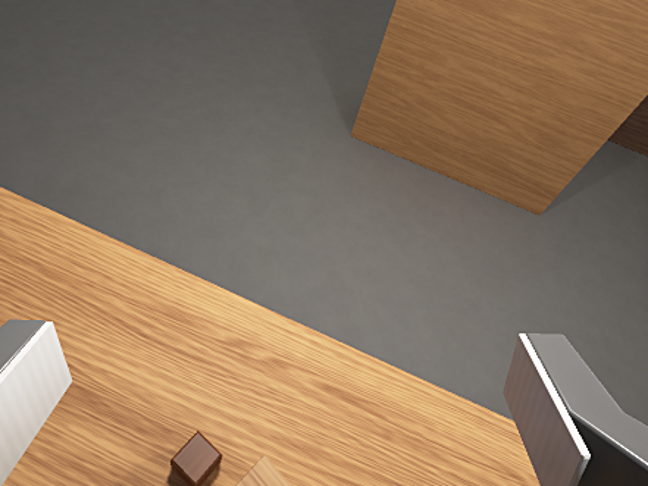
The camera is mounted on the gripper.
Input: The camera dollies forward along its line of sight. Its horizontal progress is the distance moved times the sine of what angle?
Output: 39 deg
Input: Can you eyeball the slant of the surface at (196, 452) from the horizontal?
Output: 0 deg
